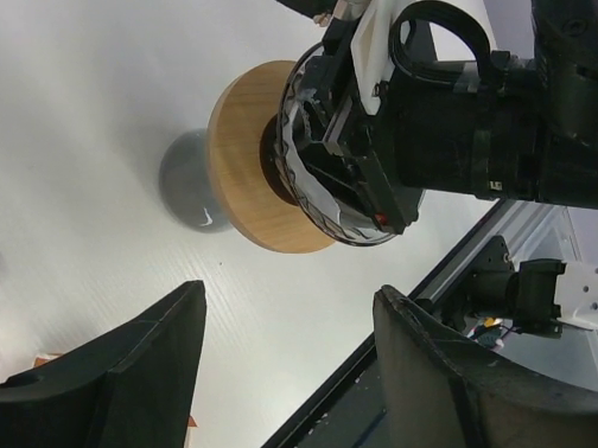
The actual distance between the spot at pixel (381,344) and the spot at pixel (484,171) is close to 90 mm.
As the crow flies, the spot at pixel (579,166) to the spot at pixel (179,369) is 150 mm.
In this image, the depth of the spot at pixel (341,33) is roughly 192 mm.
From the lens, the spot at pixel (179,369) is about 115 mm away.
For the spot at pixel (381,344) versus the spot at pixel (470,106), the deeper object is the spot at pixel (470,106).
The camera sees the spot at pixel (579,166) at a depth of 166 mm.
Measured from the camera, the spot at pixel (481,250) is 645 mm away.
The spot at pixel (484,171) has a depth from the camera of 185 mm.
